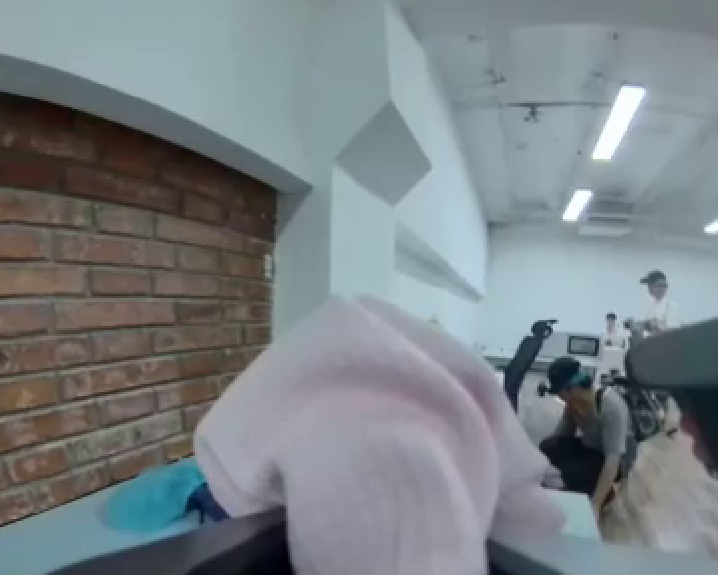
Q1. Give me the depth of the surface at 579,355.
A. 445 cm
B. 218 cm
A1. B

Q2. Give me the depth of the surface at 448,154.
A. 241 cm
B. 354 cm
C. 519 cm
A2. A

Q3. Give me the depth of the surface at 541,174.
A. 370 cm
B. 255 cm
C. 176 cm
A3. A

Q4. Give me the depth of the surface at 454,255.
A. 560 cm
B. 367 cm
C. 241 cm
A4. C

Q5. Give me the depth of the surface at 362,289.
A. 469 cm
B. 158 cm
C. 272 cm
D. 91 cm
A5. D

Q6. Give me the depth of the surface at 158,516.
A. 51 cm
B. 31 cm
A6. B

